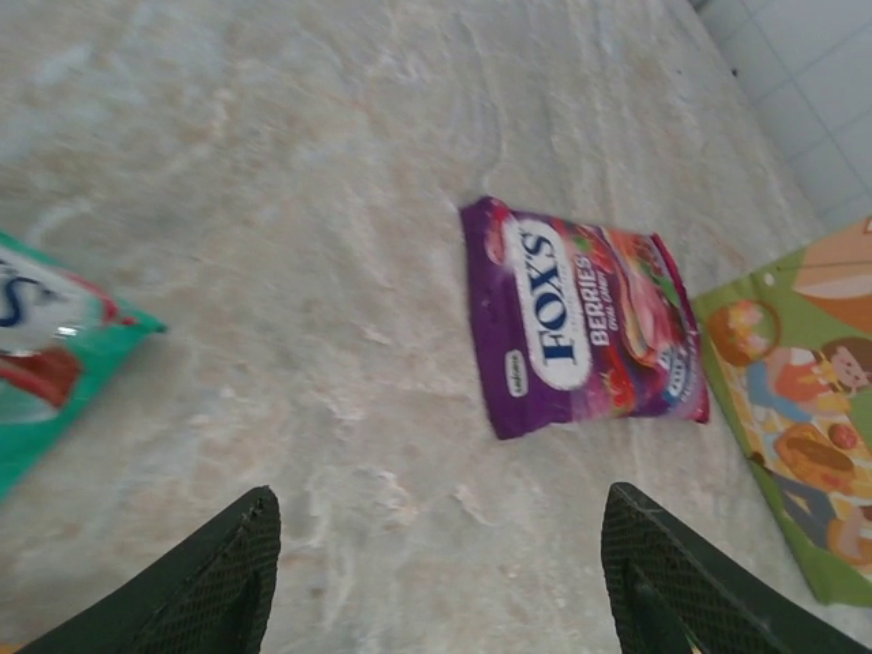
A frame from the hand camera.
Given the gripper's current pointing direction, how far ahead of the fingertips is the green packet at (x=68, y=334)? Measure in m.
around 0.09 metres
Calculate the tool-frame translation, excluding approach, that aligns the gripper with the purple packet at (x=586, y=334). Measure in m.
0.08 metres to the right; 0.06 metres down
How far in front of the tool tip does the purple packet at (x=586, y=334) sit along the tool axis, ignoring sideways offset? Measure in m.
around 0.18 metres
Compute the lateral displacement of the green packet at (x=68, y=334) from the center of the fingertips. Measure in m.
0.13 metres to the left
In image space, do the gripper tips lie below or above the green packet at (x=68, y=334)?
below
